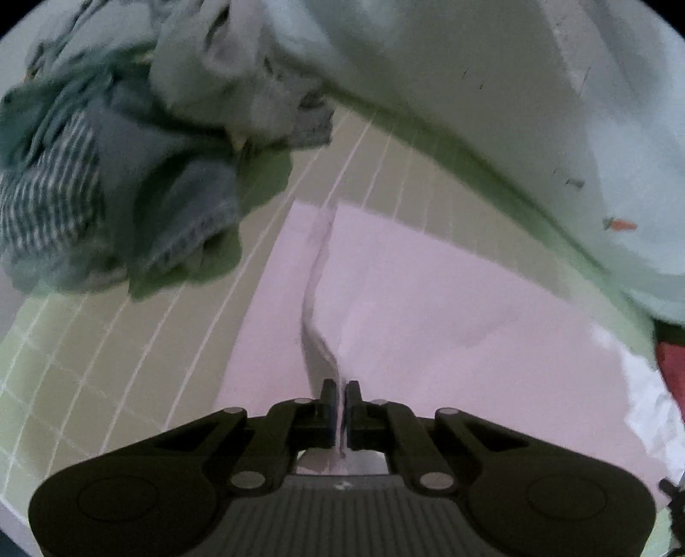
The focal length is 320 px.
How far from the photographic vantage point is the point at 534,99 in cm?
28.2

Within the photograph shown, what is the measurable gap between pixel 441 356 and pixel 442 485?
0.717 ft

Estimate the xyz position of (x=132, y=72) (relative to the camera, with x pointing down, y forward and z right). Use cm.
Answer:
(-17.3, 14.6, -15.2)

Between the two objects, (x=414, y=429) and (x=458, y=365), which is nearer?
(x=414, y=429)

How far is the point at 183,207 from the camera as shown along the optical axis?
0.20 meters

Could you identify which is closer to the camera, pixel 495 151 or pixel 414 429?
pixel 414 429

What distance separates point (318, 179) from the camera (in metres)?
0.34

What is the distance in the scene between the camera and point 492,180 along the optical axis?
0.48 metres

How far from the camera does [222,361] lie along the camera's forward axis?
21.7 cm

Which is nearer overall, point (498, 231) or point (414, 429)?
point (414, 429)

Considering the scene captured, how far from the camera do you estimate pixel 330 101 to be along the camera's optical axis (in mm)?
431

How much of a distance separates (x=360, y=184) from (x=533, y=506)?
0.36 meters

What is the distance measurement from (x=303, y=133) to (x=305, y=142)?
0.051ft

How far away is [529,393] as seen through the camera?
11.11 inches

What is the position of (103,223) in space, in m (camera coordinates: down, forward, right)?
(-0.062, 0.177, -0.170)

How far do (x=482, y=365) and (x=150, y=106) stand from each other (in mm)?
347

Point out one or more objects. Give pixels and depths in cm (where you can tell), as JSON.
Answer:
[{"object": "white garment", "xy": [449, 300]}, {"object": "green gridded mat", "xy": [106, 376], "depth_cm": 18.0}]

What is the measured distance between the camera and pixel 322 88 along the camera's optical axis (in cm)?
42.3
